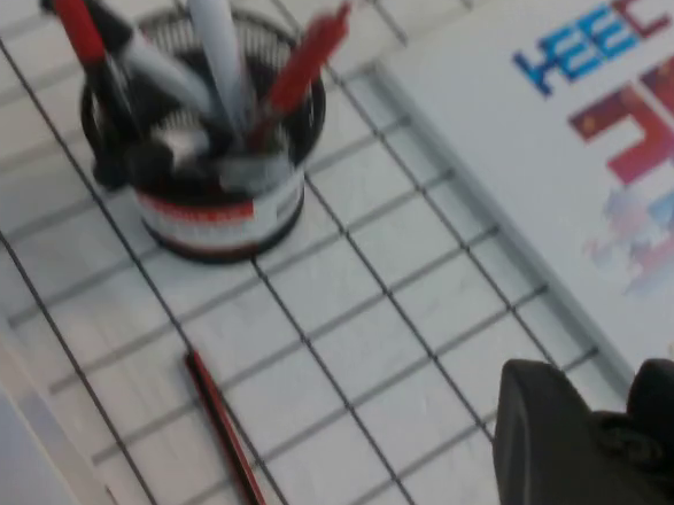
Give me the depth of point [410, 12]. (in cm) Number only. 40.8
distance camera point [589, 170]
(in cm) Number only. 36.7
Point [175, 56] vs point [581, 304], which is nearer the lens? point [175, 56]
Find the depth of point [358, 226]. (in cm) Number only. 35.5
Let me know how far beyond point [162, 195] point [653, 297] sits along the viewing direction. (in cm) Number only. 8.3
